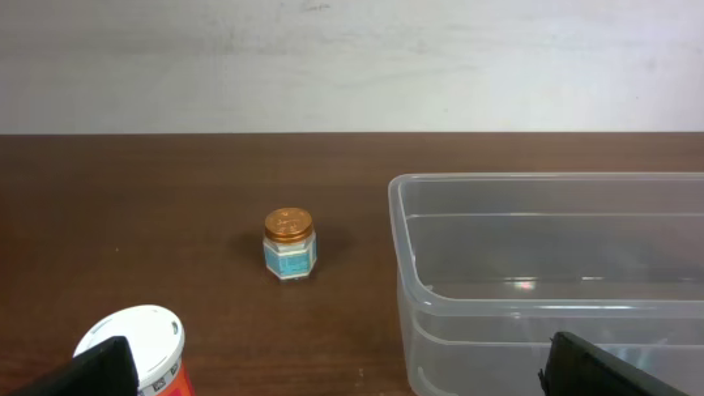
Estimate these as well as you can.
Operator: Pick the nearer of the spot at pixel 559,375 and the spot at pixel 579,182.
Robot: Of the spot at pixel 579,182 and the spot at pixel 559,375, the one nearer the lens is the spot at pixel 559,375.
Operator: Give me the direct distance from the spot at pixel 563,203 to the spot at pixel 579,182.
Robot: The distance from the spot at pixel 563,203 to the spot at pixel 579,182 is 19 mm.
Operator: How far into the scene is the spot at pixel 696,254, counting from the camera?
Robot: From where the picture was taken, the spot at pixel 696,254 is about 340 mm away.
Operator: need distance the spot at pixel 559,375 to the spot at pixel 196,273
Robot: distance from the spot at pixel 559,375 to the spot at pixel 196,273 is roughly 328 mm
Operator: How far is the spot at pixel 563,203 from where the picture was taken?
Robot: Measured from the camera, the spot at pixel 563,203 is 316 mm away.
